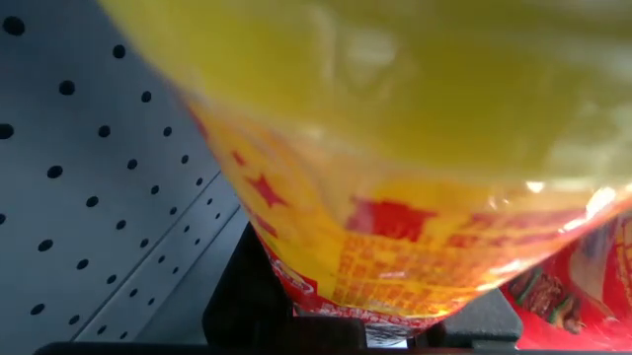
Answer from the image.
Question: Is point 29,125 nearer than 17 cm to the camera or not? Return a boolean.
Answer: true

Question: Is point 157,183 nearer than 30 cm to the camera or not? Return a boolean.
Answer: true

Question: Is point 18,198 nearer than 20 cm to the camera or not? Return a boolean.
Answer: true

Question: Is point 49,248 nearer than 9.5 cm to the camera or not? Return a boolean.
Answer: false

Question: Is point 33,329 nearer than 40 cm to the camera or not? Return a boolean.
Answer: true

